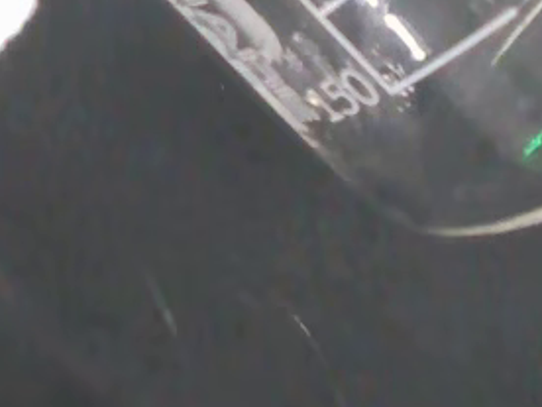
The camera sees the point at [287, 386] at a depth of 28.4 centimeters.
Looking through the camera, the point at [36, 124] is about 27.0 centimeters away.
The range from the camera to the point at [171, 75] is 28.8 centimeters.
From where the picture was taken, the point at [289, 168] is about 29.6 centimeters away.
The 3D distance between the point at [346, 331] and the point at [14, 229] comes to 8.5 centimeters.
The distance between the lens and the point at [372, 274] is 30.0 centimeters.
The photo places the point at [14, 229] at a depth of 26.3 centimeters.
